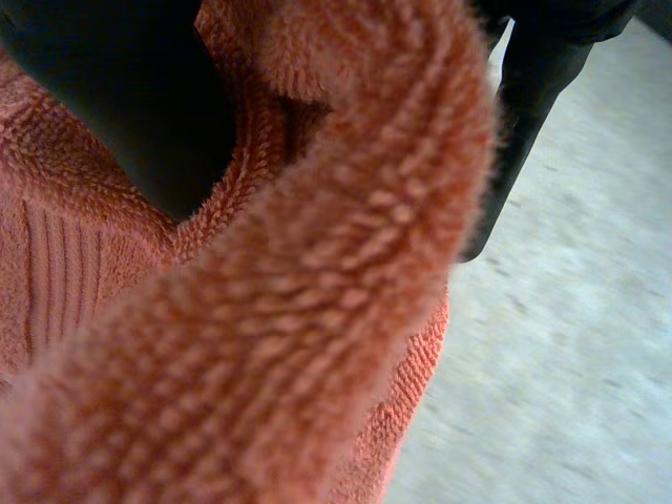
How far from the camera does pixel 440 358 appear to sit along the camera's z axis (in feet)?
1.834

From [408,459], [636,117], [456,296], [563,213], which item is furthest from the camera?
[636,117]

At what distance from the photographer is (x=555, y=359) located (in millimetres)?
606

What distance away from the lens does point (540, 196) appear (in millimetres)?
730

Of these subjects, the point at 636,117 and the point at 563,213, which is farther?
the point at 636,117

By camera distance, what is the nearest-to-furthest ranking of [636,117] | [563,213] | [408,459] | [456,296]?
[408,459] < [456,296] < [563,213] < [636,117]

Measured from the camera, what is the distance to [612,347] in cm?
64.2

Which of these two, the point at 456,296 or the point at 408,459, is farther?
the point at 456,296

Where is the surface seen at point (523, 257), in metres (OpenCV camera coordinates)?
(0.309, 0.015, 0.666)

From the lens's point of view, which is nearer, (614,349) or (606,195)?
(614,349)

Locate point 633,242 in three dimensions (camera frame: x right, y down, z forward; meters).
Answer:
(0.548, -0.012, 0.746)

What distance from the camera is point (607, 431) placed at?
0.583 metres

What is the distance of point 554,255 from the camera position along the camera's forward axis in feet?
2.249

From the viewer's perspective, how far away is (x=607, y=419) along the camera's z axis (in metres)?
0.590

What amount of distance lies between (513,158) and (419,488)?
48.0 cm

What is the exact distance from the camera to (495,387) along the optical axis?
56.3 centimetres

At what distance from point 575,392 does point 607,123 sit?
1.932ft

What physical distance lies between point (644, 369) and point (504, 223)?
1.018ft

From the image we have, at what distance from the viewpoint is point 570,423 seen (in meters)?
0.571

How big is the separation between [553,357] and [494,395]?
0.125 meters

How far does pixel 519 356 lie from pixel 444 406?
5.76 inches

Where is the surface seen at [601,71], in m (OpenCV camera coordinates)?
(0.610, -0.401, 0.929)

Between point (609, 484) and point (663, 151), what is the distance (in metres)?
0.700
